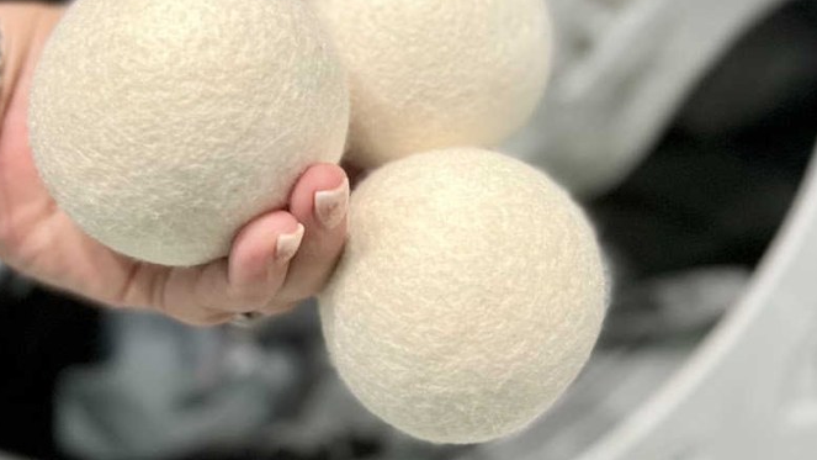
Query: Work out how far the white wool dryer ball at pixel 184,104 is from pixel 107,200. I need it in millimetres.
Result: About 30 mm, straight-line.
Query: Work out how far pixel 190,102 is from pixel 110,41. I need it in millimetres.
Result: About 25 mm, straight-line.
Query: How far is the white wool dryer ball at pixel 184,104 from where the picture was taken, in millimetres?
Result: 301 mm.
